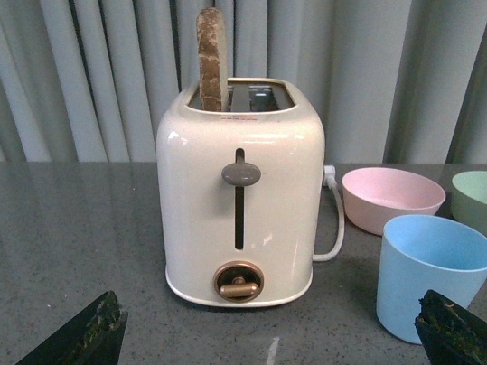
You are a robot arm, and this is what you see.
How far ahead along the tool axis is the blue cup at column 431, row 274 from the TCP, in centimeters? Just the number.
10.9
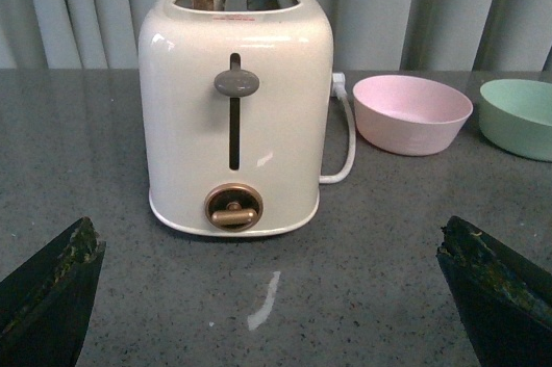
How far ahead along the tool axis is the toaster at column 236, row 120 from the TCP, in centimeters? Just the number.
14.2
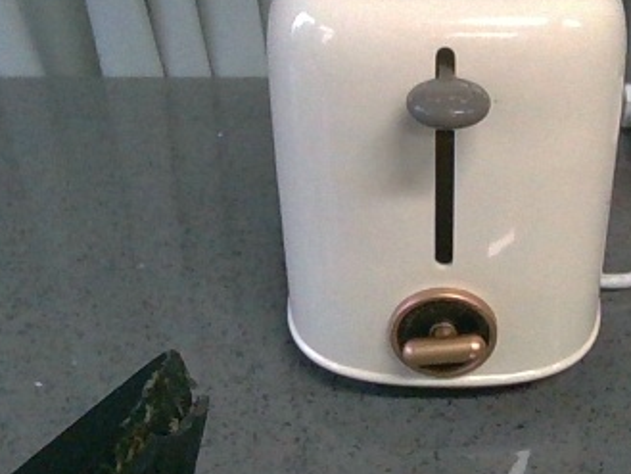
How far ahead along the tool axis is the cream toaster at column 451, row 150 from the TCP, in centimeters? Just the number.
14.1
